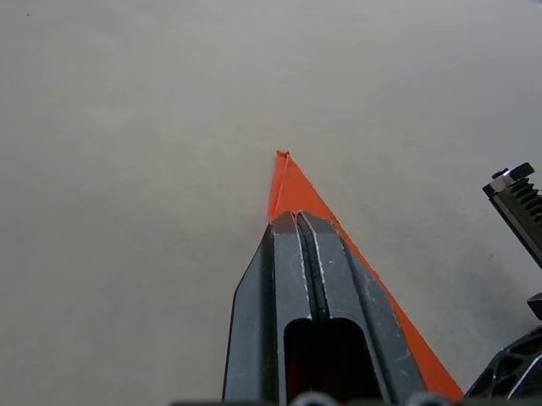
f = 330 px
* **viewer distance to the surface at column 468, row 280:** 0.124 metres
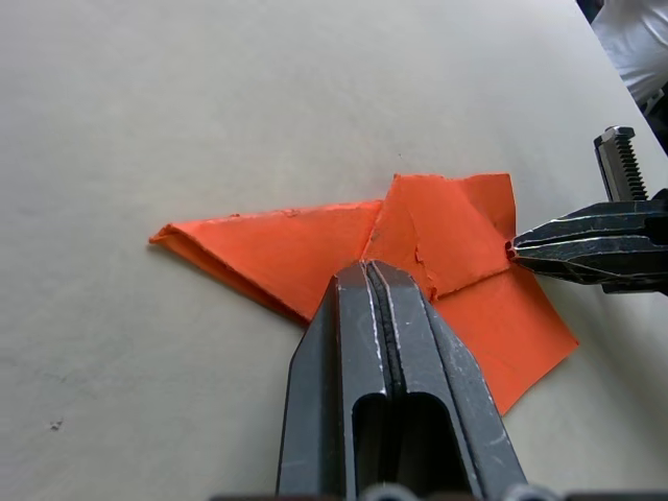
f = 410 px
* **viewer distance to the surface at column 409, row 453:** 0.063 metres
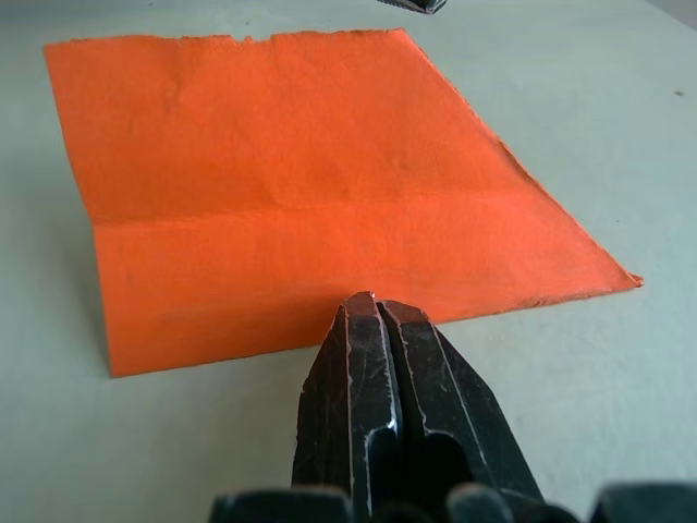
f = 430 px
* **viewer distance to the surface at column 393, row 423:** 0.059 metres
